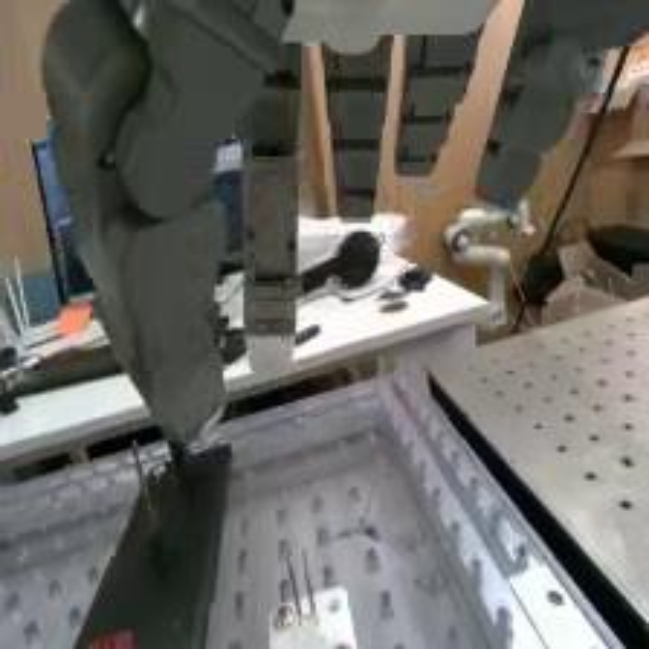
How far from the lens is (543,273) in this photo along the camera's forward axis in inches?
106.92

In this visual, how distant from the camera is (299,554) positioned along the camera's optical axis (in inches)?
9.09

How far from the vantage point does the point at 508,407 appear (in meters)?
0.314

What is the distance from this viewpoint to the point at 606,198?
103.34 inches

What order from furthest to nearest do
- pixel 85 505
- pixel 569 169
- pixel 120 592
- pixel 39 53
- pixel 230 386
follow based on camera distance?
1. pixel 569 169
2. pixel 39 53
3. pixel 230 386
4. pixel 85 505
5. pixel 120 592

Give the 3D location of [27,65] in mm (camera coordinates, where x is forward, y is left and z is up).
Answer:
(2208, 1686, 1089)

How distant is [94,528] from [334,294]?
0.714m

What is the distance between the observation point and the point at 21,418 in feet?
2.314

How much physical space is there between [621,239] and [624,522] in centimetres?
237.2

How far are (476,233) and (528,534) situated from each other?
250.0 centimetres

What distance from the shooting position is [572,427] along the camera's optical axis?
27.7 cm

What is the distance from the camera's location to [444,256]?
104.25 inches

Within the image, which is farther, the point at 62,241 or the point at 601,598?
the point at 62,241

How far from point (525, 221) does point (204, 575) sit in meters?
2.721

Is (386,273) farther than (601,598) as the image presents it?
Yes

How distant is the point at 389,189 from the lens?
8.223 ft

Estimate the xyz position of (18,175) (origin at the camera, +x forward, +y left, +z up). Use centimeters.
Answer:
(230.6, 181.5, 65.3)
